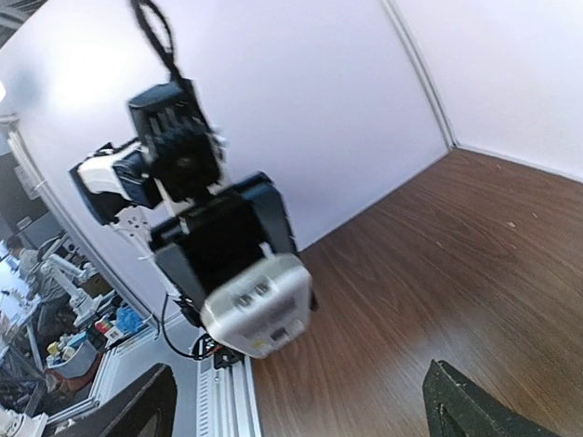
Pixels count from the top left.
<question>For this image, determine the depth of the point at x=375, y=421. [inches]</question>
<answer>13.1 in.</answer>
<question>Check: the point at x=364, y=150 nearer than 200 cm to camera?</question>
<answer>Yes.</answer>
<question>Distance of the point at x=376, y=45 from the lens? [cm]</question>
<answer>72.9 cm.</answer>
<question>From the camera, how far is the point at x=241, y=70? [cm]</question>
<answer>68.0 cm.</answer>
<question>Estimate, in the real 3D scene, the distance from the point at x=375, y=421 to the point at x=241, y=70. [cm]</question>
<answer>73.2 cm.</answer>
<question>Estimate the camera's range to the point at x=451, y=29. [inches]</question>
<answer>22.7 in.</answer>
